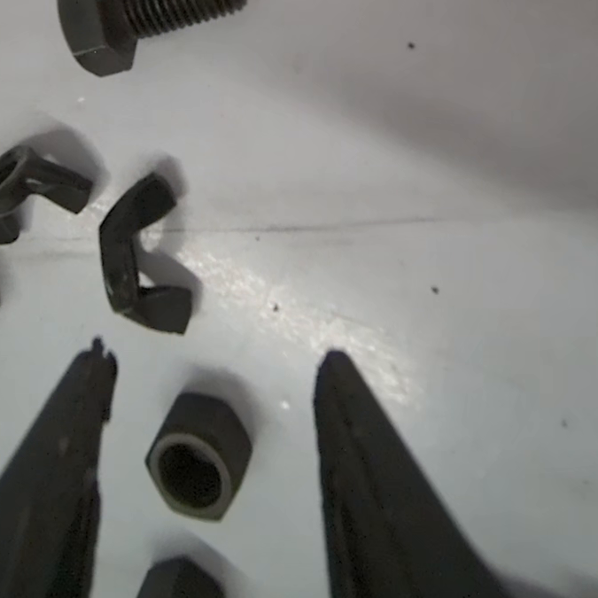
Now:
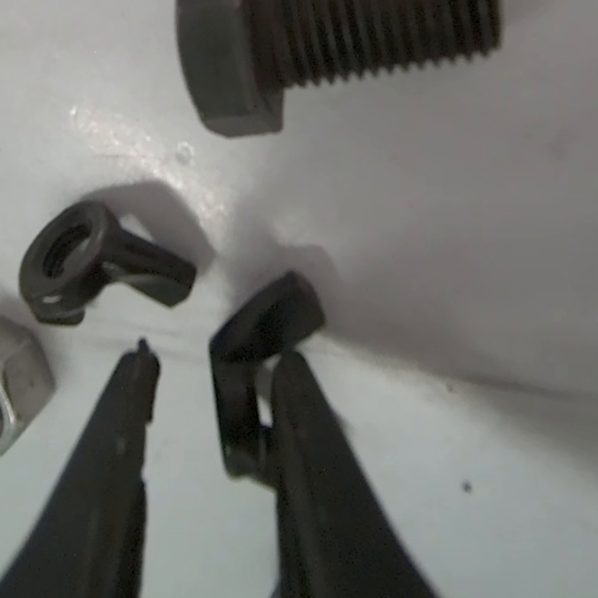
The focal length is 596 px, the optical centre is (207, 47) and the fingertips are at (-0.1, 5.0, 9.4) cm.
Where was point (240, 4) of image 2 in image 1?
out of view
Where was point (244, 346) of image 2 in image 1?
[120, 221]
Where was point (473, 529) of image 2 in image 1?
[283, 339]
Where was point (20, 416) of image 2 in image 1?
out of view
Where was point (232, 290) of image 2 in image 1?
[115, 192]
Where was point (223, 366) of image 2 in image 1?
[110, 243]
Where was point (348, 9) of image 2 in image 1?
out of view
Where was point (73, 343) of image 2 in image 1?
[12, 261]
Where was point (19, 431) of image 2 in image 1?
out of view
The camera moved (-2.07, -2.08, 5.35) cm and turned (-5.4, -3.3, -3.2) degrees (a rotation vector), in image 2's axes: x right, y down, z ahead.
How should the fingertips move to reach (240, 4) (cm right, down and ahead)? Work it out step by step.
Match in image 1: out of view, so can't triangulate
Depth by eye ≈ 7.5 cm
Right of the camera = (x − centre x) × depth ÷ focal length = (240 − 207) × 7.5 ÷ 596 = 0.4 cm
Down from the camera = (y − centre y) × depth ÷ focal length = (4 − 47) × 7.5 ÷ 596 = -0.5 cm
From the fingertips = (right, down, depth) − fingertips = (0.4, -0.5, 7.5) − (-0.1, 5.0, 9.4) = (0.5, -5.5, -1.9) cm
If I closed now, would that point be between the fingertips? no
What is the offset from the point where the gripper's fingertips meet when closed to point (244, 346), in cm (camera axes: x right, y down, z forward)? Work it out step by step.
Match in image 1: (120, 221)
Lens distortion: small
Corrected for the turn = (120, 221) rotated by (5.4, 3.3, 3.2) degrees = (149, 157)
Shift in y = 157 − 346 = -189 px
Pixels from centre = 157 − 47 = 110 px
Depth = (focal length × move down − pixels from centre × move ahead) ÷ shift = (596 × (-2.08) − 110 × 5.35) ÷ (-189) = (-1239.68 − 588.5) ÷ (-189) = -1828.18 ÷ (-189) = 9.7 cm
Right of the camera ≈ 0.6 cm
Down from the camera ≈ 4.6 cm
From the fingertips = (right, down, depth) − fingertips = (0.6, 4.6, 9.7) − (-0.1, 5.0, 9.4) = (0.7, -0.4, 0.3) cm
If I closed now, would that point be between the fingertips? yes
